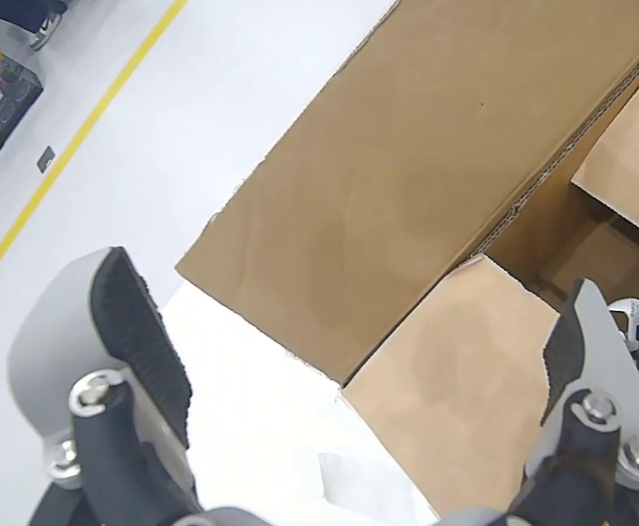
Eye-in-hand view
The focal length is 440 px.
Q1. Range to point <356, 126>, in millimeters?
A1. Roughly 228 millimeters from the viewpoint.

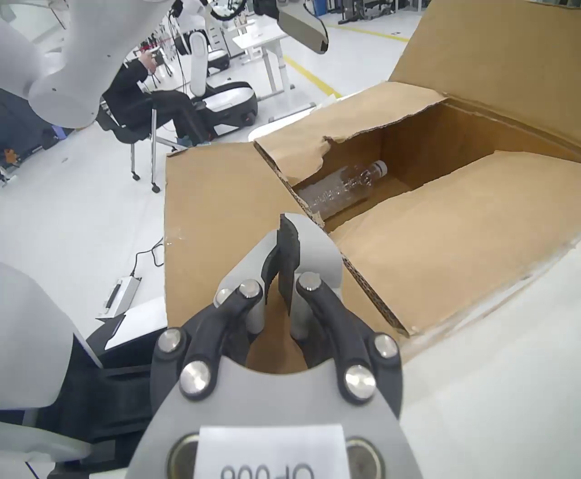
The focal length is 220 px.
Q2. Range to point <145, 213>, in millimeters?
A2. Roughly 1645 millimeters from the viewpoint.

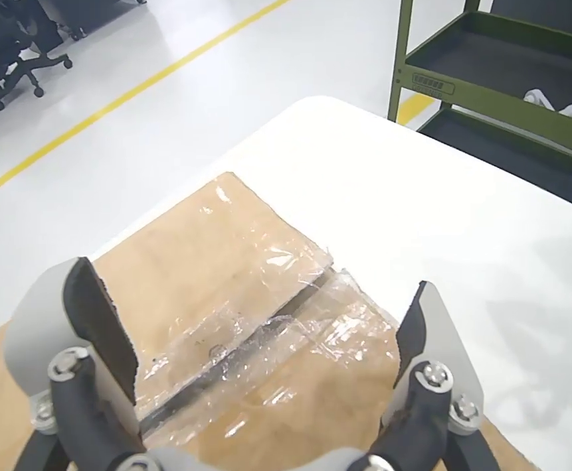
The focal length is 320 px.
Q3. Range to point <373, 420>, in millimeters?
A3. Roughly 134 millimeters from the viewpoint.

